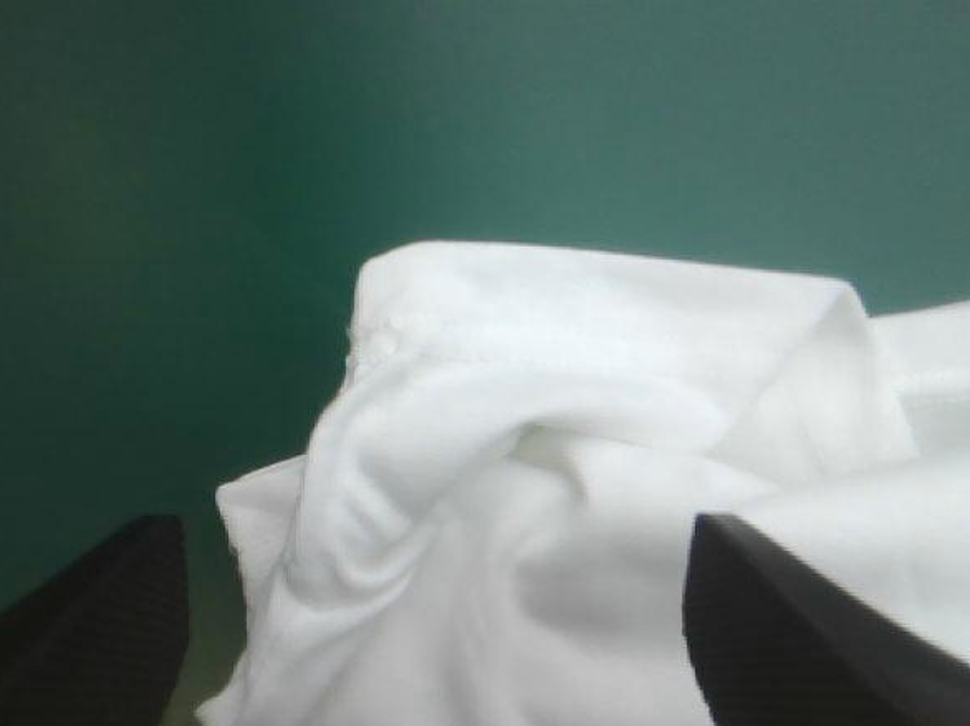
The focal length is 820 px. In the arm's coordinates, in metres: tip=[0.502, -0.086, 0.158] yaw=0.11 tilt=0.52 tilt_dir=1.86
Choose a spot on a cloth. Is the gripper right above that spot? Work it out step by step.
Cloth: at (527, 348)
Spot straight below the gripper: (469, 539)
Gap right in the picture ≈ 0.015 m
Gap up in the picture ≈ 0.041 m
Picture right, in the arm's axes = (cos(yaw), sin(yaw)) = (cos(0.11), sin(0.11)) = (0.994, 0.110)
Picture up, in the arm's axes = (-sin(yaw), cos(yaw)) = (-0.110, 0.994)
Move = gap right × picture right + gap up × picture up = 0.015 × (0.994, 0.110) + 0.041 × (-0.110, 0.994) = (0.010, 0.042) m
New position = tip + move = (0.502, -0.086) + (0.010, 0.042) = (0.512, -0.044) m
Distance to move = √(0.010² + 0.042²) = 0.043 m
Lined up (within 0.02 m)? 0.043 ≥ 0.02, so no
